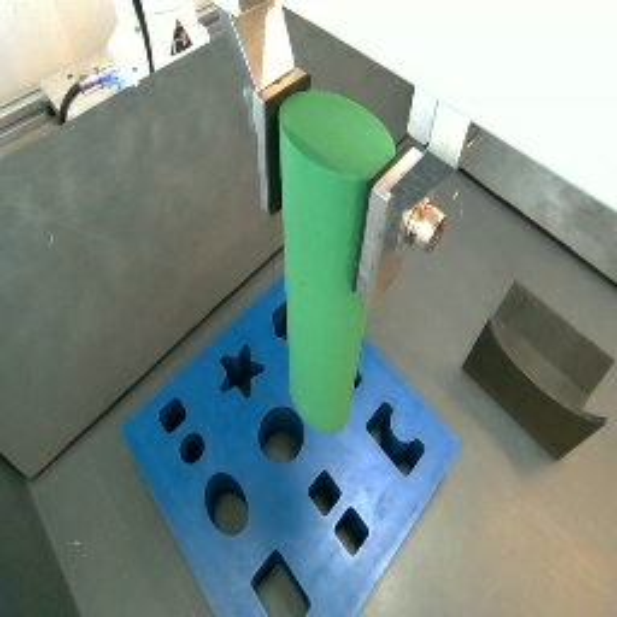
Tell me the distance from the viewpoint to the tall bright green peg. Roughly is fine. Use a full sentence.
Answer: By my estimate, the tall bright green peg is 15cm from the camera.
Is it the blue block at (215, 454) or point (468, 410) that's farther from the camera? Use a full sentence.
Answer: Of the blue block at (215, 454) and point (468, 410), the one sitting further away is point (468, 410).
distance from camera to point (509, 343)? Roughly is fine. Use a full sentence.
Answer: Measured from the camera, point (509, 343) is 46cm away.
